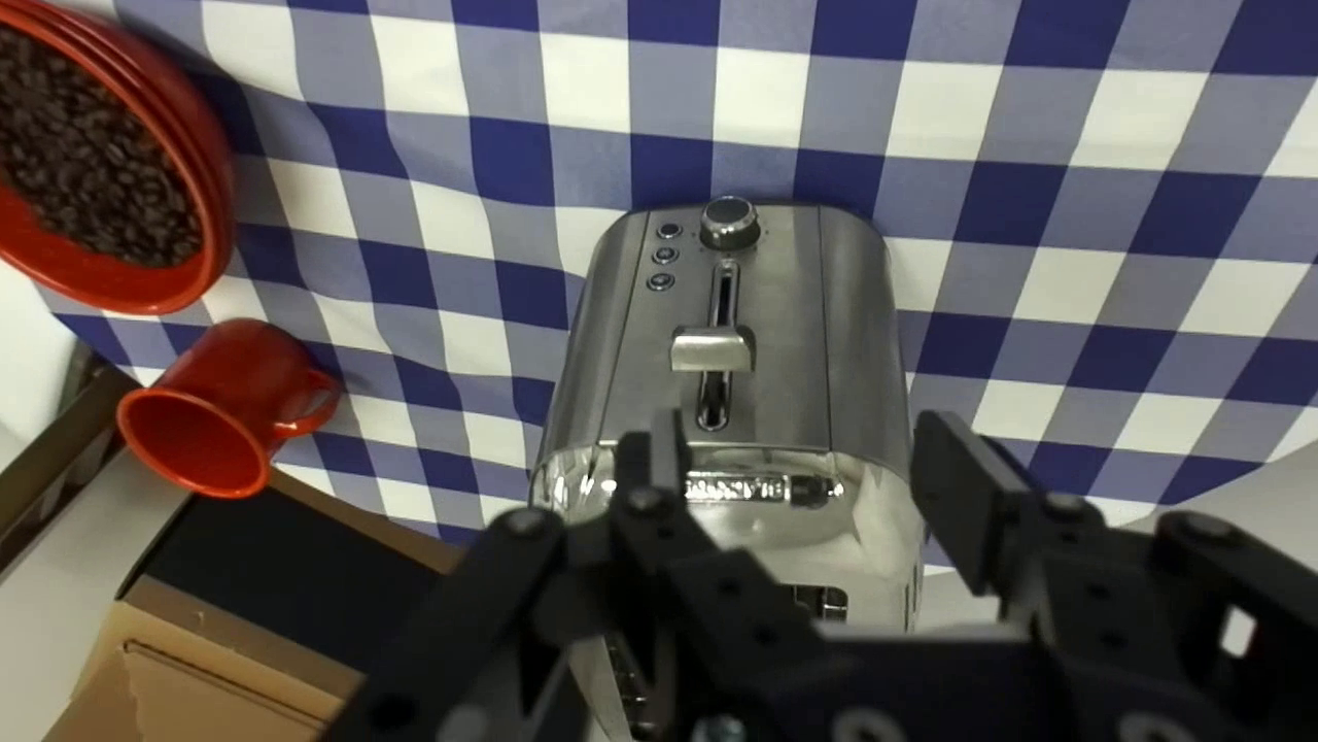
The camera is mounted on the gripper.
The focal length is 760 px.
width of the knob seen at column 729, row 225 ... 0.025 m
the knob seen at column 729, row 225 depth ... 0.317 m
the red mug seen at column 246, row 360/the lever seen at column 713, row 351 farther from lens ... The red mug
